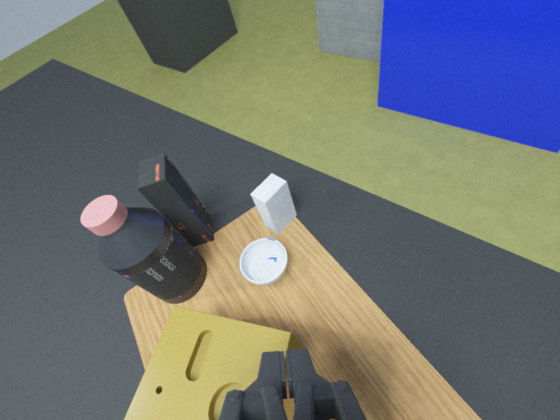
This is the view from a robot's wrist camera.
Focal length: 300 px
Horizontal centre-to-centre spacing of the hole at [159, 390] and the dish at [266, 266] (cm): 13.1
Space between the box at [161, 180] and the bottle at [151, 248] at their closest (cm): 0.5
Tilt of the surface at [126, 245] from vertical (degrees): 34
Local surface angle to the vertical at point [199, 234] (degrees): 0
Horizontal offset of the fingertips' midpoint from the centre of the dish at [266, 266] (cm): 11.6
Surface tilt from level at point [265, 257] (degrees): 0
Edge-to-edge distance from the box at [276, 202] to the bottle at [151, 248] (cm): 8.0
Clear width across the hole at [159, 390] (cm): 0.5
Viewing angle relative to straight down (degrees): 37
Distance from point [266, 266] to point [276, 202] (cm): 6.9
